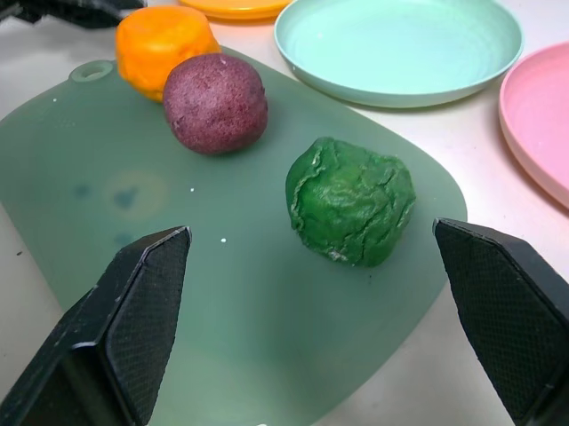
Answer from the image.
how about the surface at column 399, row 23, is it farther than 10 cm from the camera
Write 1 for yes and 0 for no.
1
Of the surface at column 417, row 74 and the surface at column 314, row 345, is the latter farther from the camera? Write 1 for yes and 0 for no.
0
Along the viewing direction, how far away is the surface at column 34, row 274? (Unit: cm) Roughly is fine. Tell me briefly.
18 cm or so.
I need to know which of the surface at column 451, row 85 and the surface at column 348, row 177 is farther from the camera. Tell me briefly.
The surface at column 451, row 85, by depth.
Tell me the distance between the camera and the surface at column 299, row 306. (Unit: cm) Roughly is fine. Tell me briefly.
Maybe 16 cm.
